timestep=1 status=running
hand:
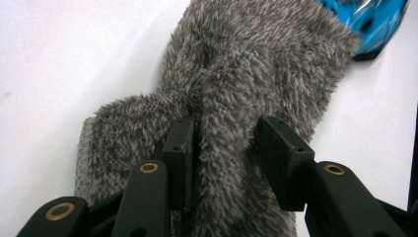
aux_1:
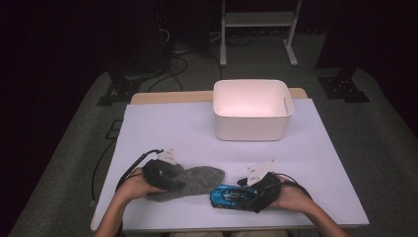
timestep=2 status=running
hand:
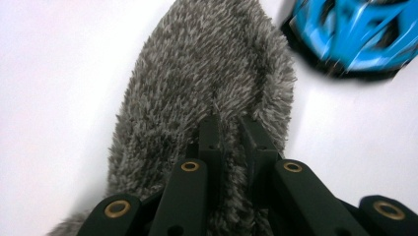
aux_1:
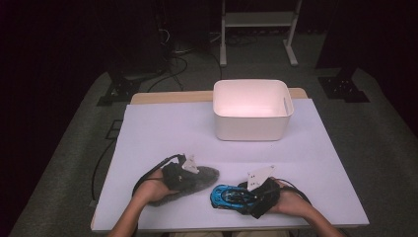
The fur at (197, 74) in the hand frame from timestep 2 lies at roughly 10 cm from the camera.
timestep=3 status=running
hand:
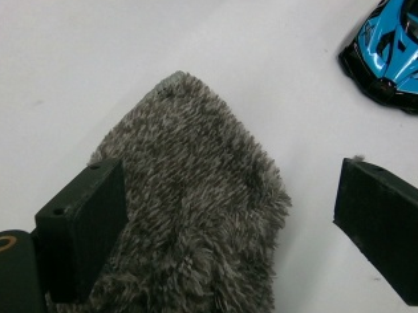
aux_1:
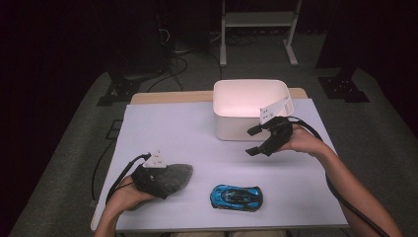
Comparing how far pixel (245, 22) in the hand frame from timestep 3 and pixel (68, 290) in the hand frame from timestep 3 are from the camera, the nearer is pixel (68, 290) in the hand frame from timestep 3.
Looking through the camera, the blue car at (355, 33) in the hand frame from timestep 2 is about 11 cm away.
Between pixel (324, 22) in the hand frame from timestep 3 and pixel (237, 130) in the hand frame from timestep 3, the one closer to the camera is pixel (237, 130) in the hand frame from timestep 3.
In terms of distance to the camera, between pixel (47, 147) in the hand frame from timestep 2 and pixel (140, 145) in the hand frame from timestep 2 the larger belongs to pixel (47, 147) in the hand frame from timestep 2.
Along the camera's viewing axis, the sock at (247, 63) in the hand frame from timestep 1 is 10 cm out.
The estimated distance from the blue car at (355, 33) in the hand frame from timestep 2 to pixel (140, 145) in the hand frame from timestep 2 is 12 cm.
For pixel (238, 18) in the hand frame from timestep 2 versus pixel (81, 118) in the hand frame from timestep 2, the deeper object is pixel (81, 118) in the hand frame from timestep 2.
